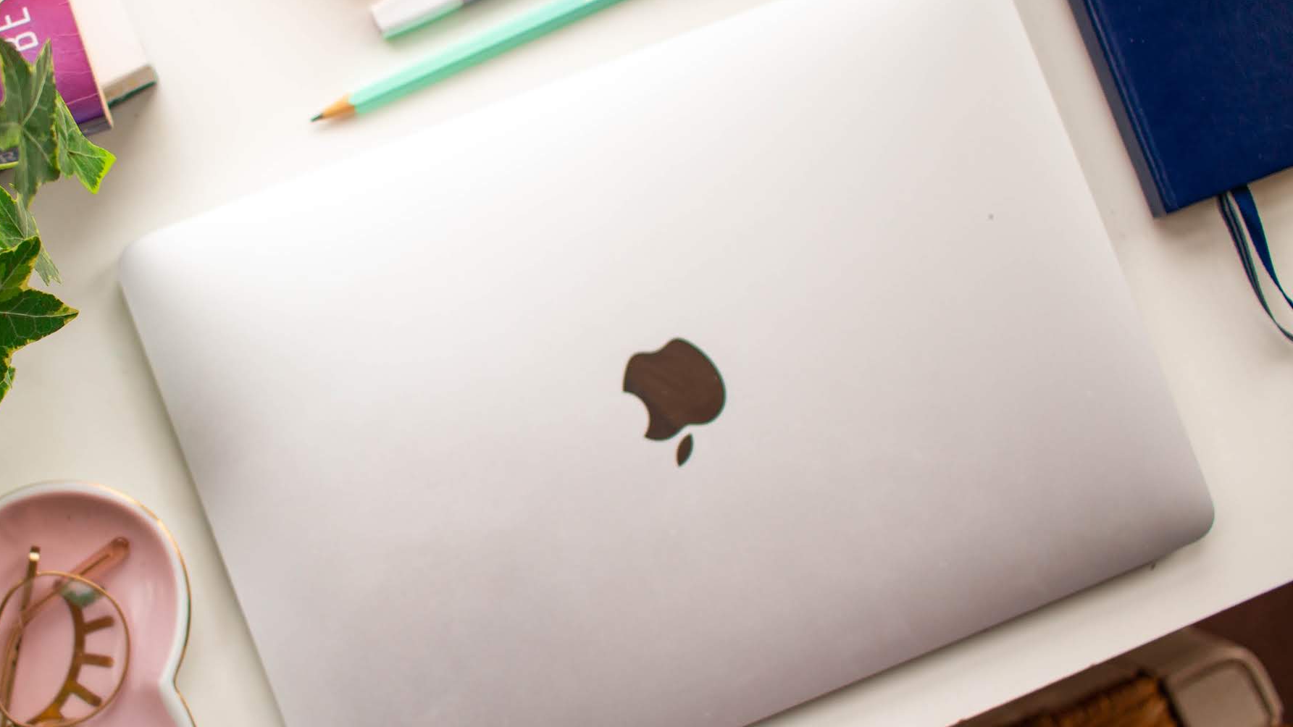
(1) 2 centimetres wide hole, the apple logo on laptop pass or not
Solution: No.
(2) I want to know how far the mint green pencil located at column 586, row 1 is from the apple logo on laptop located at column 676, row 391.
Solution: About 14.0 centimetres.
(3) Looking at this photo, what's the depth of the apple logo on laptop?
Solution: About 44.0 centimetres.
